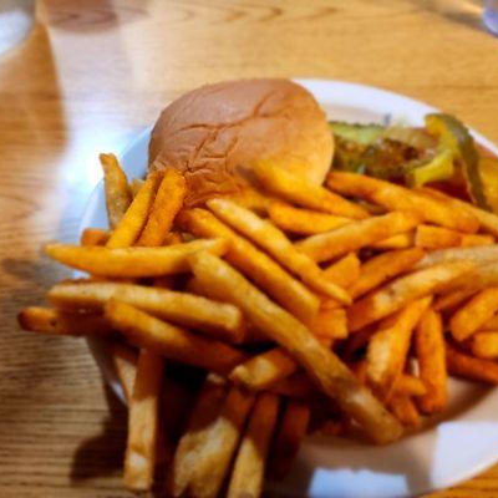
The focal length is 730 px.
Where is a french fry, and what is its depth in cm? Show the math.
Location: (300, 347)
Opposite edges: (198, 253), (397, 437)
Apparent span = sqrt((397 - 198)^2 + (437 - 253)^2) = 271 px
Physical span: about 11.7 cm
Distance from the camera = focal length * physical span / apparent span = 730 * 11.7 / 271 = 31.5 cm
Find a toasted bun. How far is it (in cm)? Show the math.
Location: (240, 135)
Opposite edges: (150, 146), (326, 125)
Apparent span = sqrt((326 - 150)^2 + (146 - 125)^2) = 177 px
Physical span: about 10.2 cm
Distance from the camera = focal length * physical span / apparent span = 730 * 10.2 / 177 = 42.1 cm
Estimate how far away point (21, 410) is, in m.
0.39
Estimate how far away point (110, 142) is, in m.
0.54
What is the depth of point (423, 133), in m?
0.48
